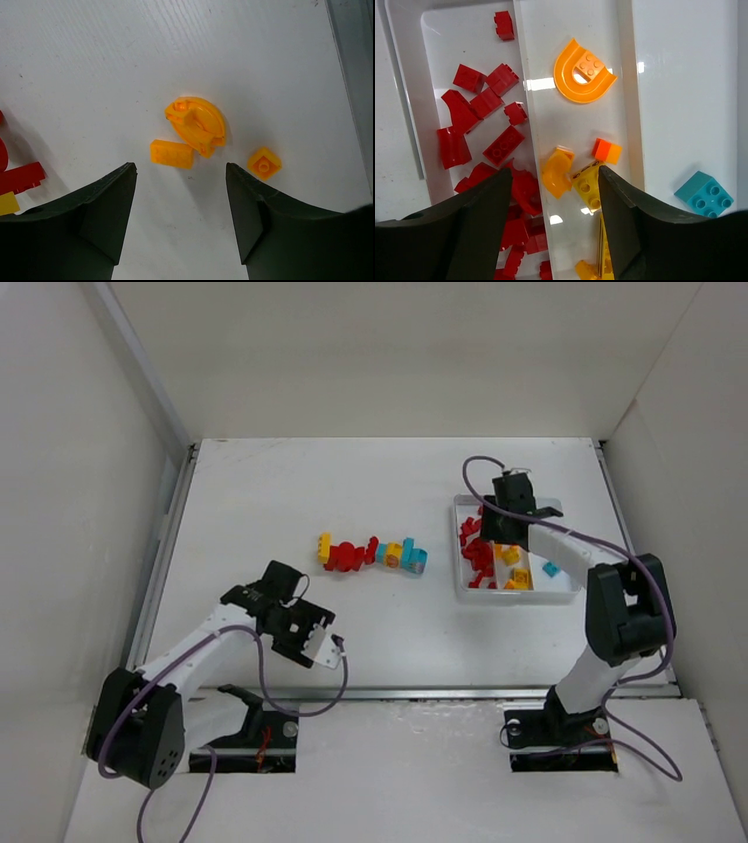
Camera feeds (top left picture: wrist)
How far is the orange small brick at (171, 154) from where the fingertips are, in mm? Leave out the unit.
20
